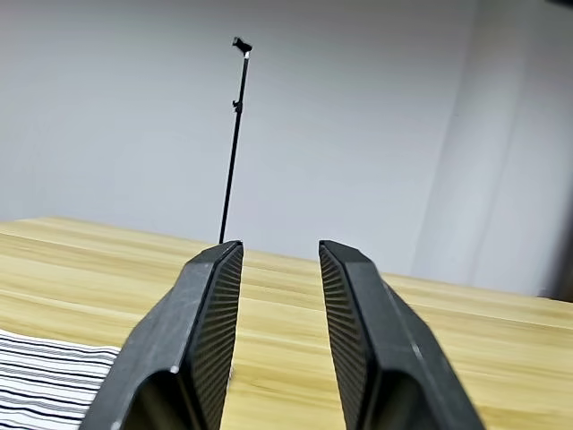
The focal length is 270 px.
Query: what's the real distance the surface at 72,291 to the surface at 536,400
I need it in millimetres. A rough figure will do.
Result: 688
Query: Could you work out the distance between the surface at 399,303 and the surface at 411,322? I need it in millimetres. A rough figure will do.
Result: 5
Query: Work out how far the surface at 72,291 is from the camera's viewpoint. I need it in millimetres. A rough figure will do.
Result: 436
Query: How far away from the viewer does the surface at 32,297 sit? I need it in millimetres. A rough figure will do.
Result: 396
Query: Say which is more distant from the camera: the surface at 399,303 or the surface at 536,400.
Result: surface at 536,400
Query: what depth is the surface at 411,322 at
I need it in millimetres. A rough figure will do.
Result: 61
